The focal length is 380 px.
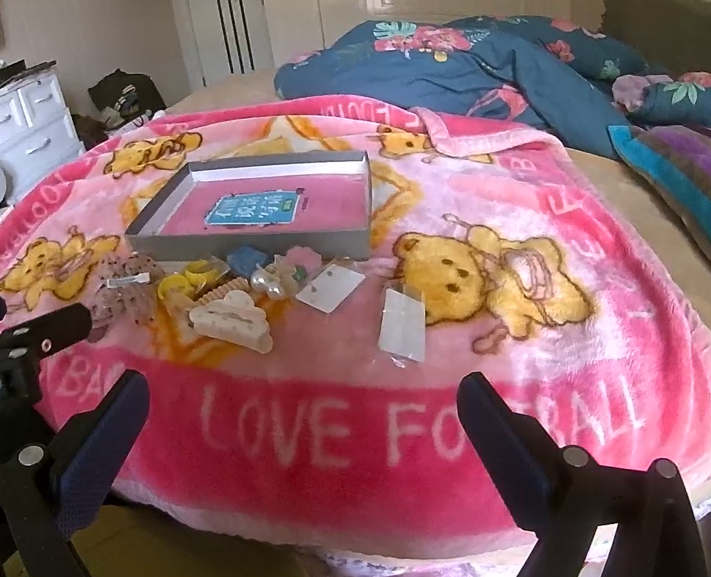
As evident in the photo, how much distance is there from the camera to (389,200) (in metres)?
0.508

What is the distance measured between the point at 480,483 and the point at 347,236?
0.902ft

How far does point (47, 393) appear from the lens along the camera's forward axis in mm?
258

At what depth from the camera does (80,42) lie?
1510 mm

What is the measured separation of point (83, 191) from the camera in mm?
576

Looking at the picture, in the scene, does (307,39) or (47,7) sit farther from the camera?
(307,39)

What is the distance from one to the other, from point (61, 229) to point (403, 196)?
22.31 inches

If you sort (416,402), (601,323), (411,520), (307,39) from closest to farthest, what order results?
(411,520) < (416,402) < (601,323) < (307,39)

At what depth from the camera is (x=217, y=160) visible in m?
0.570

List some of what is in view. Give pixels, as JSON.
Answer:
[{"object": "clear packet", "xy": [403, 325]}]

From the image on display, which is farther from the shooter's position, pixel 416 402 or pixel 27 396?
pixel 416 402

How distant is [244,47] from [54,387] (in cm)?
354.0

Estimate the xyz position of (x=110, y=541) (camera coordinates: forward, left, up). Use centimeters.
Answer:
(21.6, 19.6, -22.2)

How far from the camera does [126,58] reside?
79.77 inches

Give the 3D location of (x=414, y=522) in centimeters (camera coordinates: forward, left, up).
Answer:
(23.3, -4.8, -16.8)

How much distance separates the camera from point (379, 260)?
420 millimetres

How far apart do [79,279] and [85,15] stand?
2.451 m

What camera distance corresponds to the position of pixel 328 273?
371mm
